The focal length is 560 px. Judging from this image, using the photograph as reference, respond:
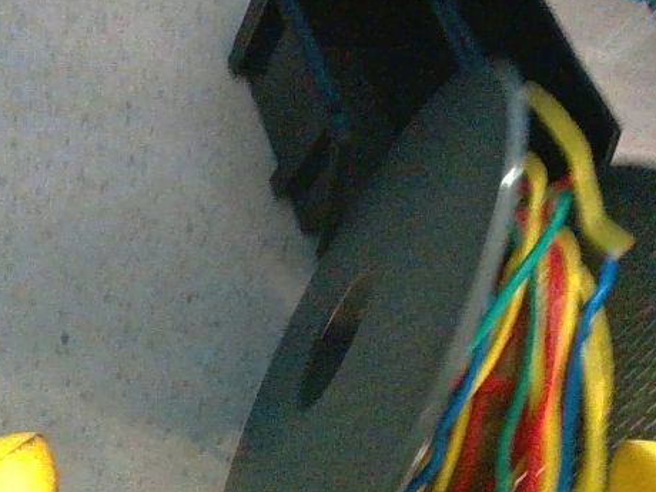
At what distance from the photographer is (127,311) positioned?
264 mm

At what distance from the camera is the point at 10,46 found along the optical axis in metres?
0.302

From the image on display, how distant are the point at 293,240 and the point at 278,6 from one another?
129mm

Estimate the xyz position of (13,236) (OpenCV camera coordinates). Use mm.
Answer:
(-147, -5, 257)

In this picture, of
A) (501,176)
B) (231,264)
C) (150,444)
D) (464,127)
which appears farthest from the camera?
(231,264)

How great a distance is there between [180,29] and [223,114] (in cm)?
6.9

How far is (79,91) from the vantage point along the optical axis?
0.308 meters

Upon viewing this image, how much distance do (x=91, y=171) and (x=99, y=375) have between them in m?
0.108

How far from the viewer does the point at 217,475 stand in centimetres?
24.8

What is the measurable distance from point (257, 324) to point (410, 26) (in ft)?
0.715

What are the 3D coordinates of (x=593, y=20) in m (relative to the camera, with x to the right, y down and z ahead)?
(0.307, -0.260, 0.647)

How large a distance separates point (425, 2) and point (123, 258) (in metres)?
0.242

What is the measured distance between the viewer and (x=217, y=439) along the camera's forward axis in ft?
0.836

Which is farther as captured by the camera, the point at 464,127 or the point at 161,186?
the point at 161,186

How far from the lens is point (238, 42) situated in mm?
347

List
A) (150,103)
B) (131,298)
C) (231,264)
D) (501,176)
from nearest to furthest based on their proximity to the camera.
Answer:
(501,176), (131,298), (231,264), (150,103)

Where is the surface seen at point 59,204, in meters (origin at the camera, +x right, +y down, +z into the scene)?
(-0.133, -0.020, 0.273)

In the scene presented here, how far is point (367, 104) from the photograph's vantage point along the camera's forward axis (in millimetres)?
396

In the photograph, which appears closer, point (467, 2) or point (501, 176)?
point (501, 176)

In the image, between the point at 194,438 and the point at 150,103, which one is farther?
the point at 150,103

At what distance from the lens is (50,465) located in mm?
93

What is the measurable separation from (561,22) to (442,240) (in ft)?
1.882

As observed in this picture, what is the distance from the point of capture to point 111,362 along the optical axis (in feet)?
0.820
